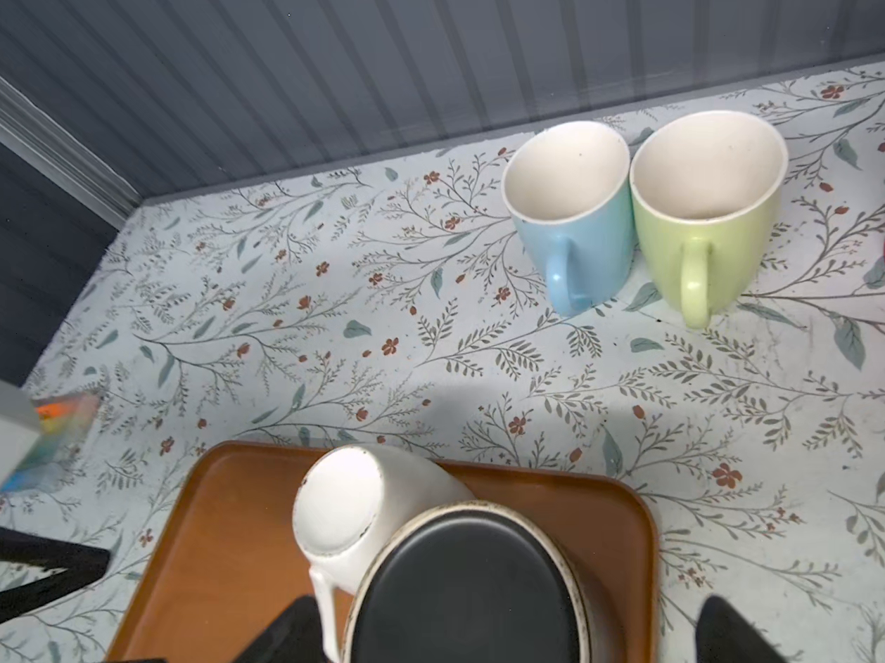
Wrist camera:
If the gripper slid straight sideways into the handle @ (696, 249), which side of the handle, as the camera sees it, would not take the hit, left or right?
Right
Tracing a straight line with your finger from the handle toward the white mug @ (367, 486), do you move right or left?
Left
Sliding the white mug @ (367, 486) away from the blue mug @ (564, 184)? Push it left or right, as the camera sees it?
Left
